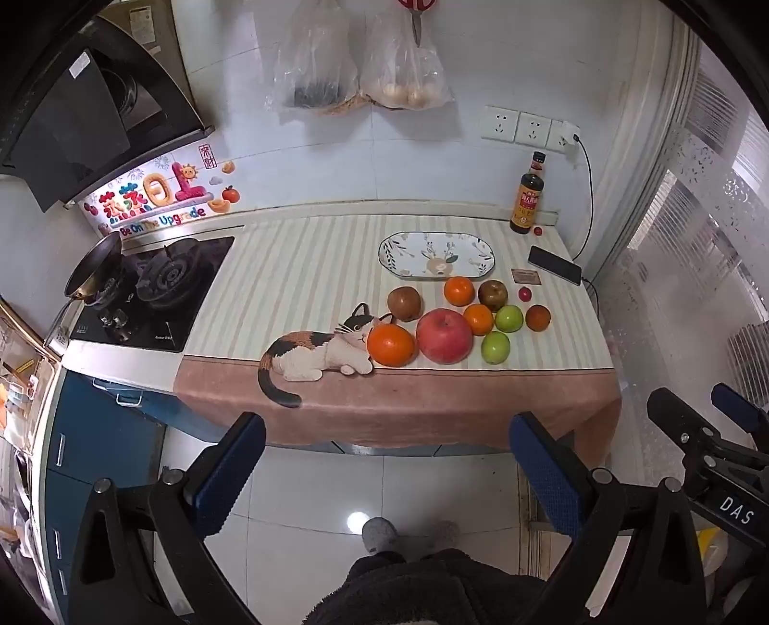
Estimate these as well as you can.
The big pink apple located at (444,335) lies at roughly 48.7 cm from the camera.
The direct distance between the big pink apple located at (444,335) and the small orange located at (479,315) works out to 10.0 cm.
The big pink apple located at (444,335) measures 9.5 cm across.
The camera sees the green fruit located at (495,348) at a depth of 50.3 cm.
